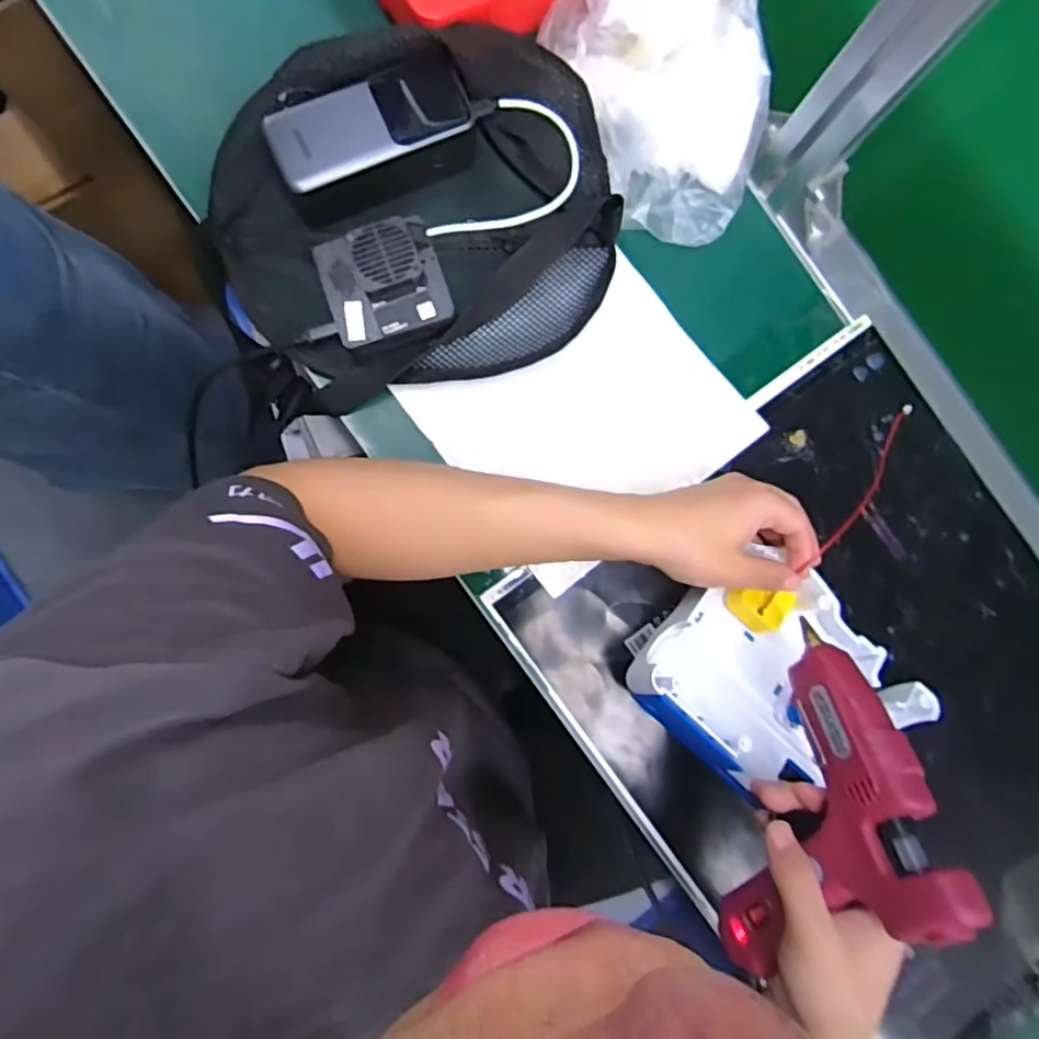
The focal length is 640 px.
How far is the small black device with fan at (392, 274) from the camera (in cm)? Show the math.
Opposite edges: (327, 303), (441, 267)
Real size ≈ 8.0 cm
Size in the image = √((441 − 327)² + (303 − 267)²) = 120 px
Depth = focal length × real size / size in the image = 640 × 8.0 / 120 = 42.7 cm
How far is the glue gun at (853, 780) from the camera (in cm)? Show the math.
Opposite edges: (811, 633), (757, 978)
Real size ≈ 18.6 cm
Size in the image = √((811 − 757)² + (978 − 633)²) = 349 px
Depth = focal length × real size / size in the image = 640 × 18.6 / 349 = 34.1 cm
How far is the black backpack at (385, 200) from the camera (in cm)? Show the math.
Opposite edges: (201, 223), (620, 223)
Real size ≈ 28.3 cm
Size in the image = 620 − 201 = 419 px
Depth = focal length × real size / size in the image = 640 × 28.3 / 419 = 43.2 cm
